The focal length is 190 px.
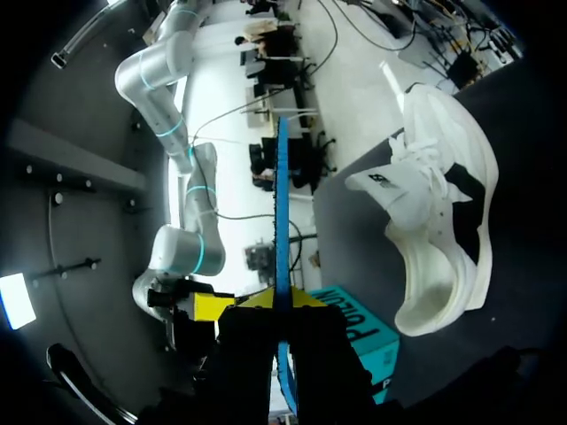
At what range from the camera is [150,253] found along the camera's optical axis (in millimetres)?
2590

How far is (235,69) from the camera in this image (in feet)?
10.177

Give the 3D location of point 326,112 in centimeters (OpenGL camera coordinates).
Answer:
(59.0, 145.2, -226.7)

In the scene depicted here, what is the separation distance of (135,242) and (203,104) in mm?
2953

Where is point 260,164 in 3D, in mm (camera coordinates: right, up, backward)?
(-271, 624, -2129)

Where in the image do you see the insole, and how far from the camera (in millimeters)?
[282,213], 109 millimeters

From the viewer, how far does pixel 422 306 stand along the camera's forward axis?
14.8cm

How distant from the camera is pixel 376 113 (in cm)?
127.5

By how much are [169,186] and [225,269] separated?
170.2cm

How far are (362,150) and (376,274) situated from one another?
5.209ft

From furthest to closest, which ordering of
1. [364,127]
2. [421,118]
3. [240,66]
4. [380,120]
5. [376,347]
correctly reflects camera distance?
[240,66] → [364,127] → [380,120] → [376,347] → [421,118]

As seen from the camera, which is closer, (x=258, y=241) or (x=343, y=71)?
(x=343, y=71)

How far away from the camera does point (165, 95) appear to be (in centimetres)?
32.9

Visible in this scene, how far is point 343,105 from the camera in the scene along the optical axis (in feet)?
5.901

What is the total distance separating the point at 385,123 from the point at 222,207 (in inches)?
107.86

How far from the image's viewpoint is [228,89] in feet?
10.220

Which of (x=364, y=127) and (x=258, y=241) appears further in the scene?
(x=258, y=241)

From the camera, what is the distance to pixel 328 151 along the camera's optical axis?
2.479 metres

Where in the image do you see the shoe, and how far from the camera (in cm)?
[443,222], 11.2 cm
